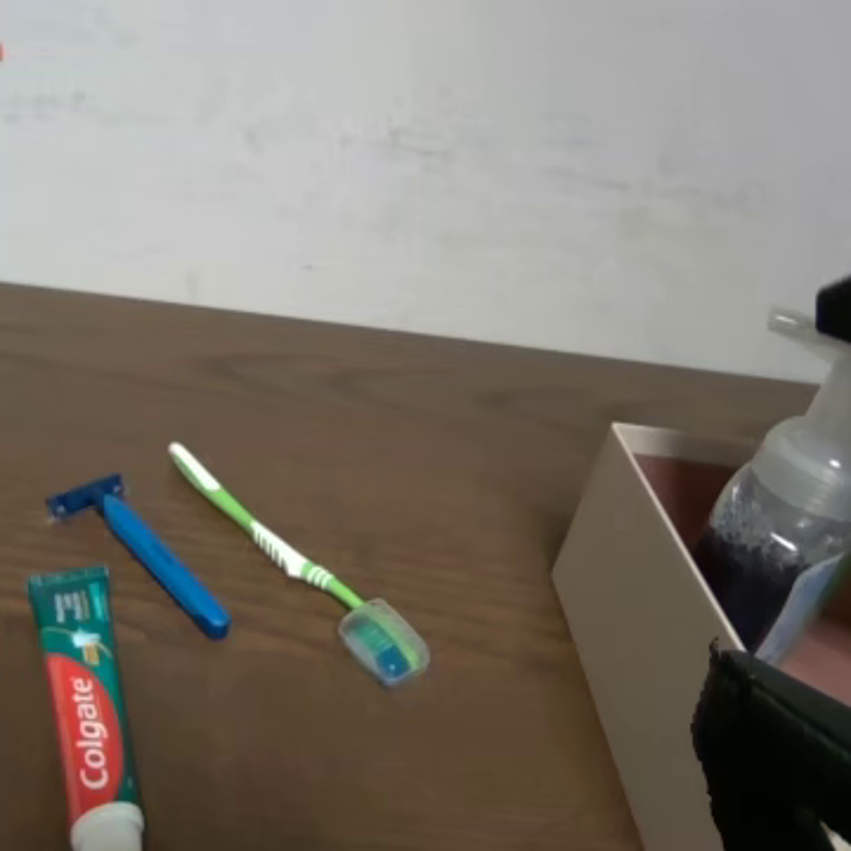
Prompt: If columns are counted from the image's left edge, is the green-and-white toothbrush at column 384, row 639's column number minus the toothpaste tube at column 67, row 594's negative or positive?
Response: positive

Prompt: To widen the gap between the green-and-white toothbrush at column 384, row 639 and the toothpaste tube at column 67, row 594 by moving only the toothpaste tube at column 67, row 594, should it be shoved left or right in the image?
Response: left

